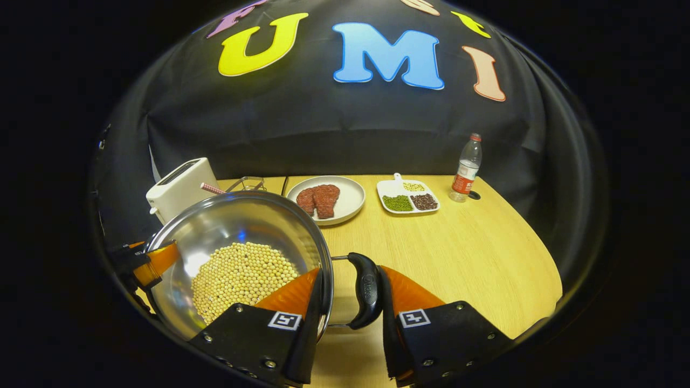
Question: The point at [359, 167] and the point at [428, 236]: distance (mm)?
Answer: 336 millimeters

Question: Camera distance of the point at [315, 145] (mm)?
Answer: 516 millimeters

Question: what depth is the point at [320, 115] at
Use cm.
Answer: 45.7 centimeters

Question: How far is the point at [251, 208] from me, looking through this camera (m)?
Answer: 0.200 meters

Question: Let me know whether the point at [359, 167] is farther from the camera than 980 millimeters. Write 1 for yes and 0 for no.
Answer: 0

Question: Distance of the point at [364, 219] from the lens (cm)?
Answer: 40.2 centimeters

